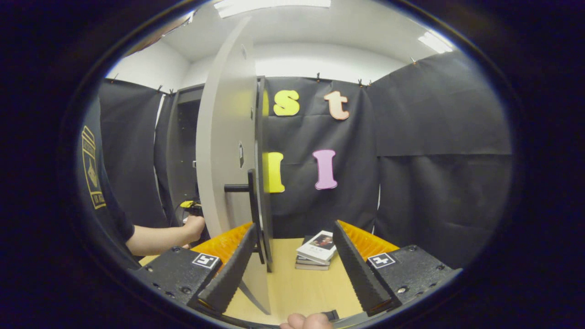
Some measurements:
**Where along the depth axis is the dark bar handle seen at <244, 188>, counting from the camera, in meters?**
Around 0.149 m.

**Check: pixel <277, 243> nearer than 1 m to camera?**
Yes.

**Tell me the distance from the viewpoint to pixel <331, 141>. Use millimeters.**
Around 851 mm.

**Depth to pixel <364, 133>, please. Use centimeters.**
Around 85.0 cm.

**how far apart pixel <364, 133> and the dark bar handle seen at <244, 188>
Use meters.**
Around 0.914 m.

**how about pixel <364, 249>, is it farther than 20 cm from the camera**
No.

